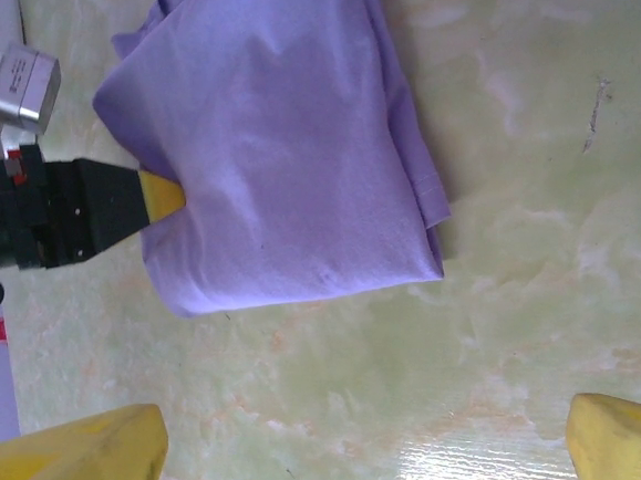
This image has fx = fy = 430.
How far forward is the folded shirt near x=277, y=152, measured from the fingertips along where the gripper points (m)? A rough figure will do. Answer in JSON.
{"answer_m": 0.17}
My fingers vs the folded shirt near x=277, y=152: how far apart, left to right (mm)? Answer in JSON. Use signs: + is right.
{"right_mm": -47}
